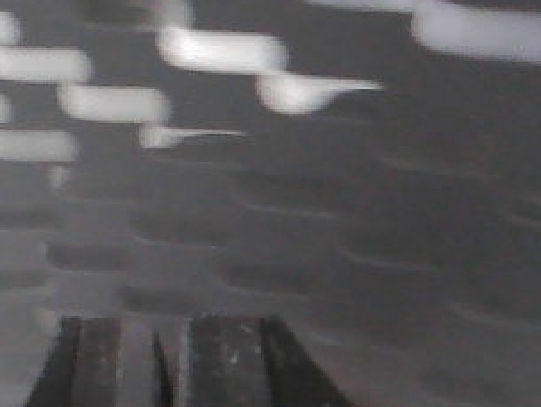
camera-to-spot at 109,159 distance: 0.156 metres
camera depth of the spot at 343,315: 0.145 metres
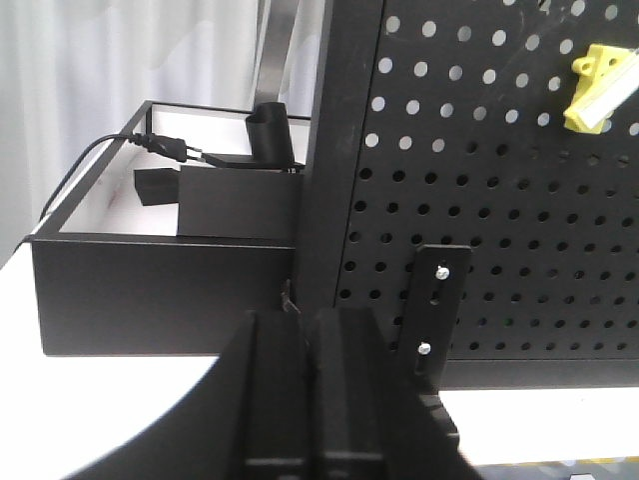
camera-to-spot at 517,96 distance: 0.220 metres
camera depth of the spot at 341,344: 0.097 metres
